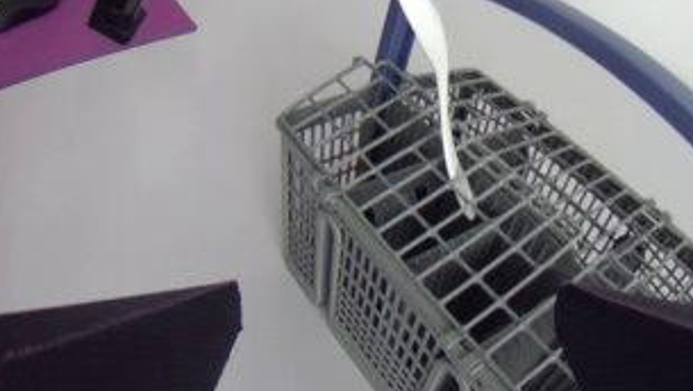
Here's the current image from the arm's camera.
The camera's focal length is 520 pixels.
i need the depth for the thin white plastic utensil at pixel (423, 28)
[1] 0.61 m
[2] 1.11 m
[3] 0.18 m
[4] 0.33 m
Answer: 3
Is the surface at (680, 333) more in the foreground than the surface at (353, 151)?
[1] No
[2] Yes
Answer: 2
Give me the depth of the surface at (103, 67).
[1] 0.52 m
[2] 0.99 m
Answer: 1
How much farther from the viewer is the surface at (416, 105) than the surface at (514, 342)?
[1] 0.05 m
[2] 0.09 m
Answer: 2
is the surface at (339, 321) closer than 0.2 m to the camera
[1] Yes
[2] No
Answer: 2
